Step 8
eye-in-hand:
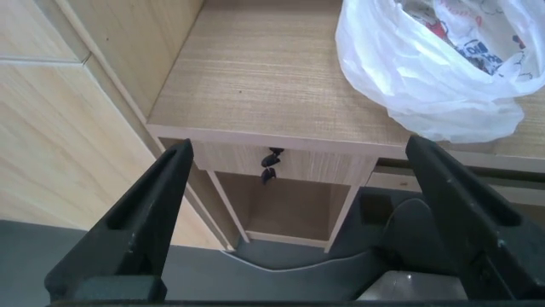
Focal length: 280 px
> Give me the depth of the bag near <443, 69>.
The depth is 0.264 metres.
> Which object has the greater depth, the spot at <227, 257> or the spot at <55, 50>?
The spot at <227, 257>.
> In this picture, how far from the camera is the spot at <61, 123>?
The spot at <61, 123> sits about 0.359 metres away.
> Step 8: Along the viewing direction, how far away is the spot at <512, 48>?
About 0.353 metres from the camera.
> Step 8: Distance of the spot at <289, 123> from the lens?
Somewhere near 0.352 metres.
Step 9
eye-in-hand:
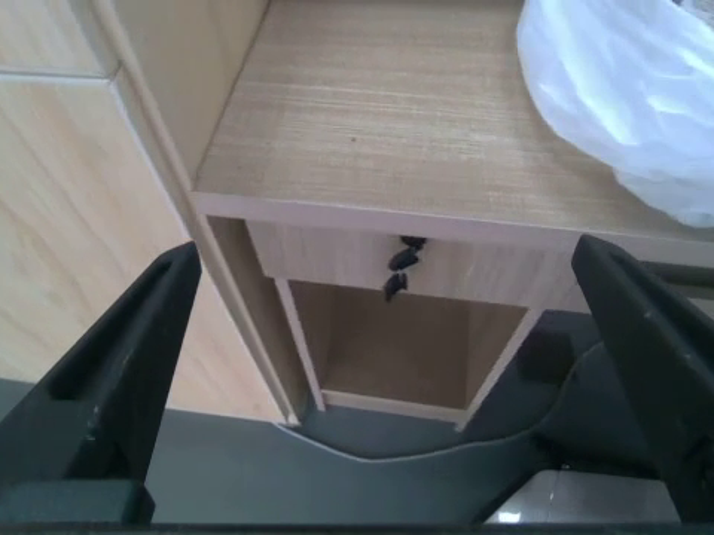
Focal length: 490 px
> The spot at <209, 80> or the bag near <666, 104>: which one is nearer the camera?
I'd say the bag near <666, 104>.
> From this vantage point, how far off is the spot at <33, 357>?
I'd estimate 0.707 metres.
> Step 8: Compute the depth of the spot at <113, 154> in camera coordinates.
It's about 0.416 metres away.
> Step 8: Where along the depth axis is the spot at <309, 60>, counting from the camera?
0.411 metres.
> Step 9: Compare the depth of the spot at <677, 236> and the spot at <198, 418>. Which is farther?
The spot at <198, 418> is more distant.
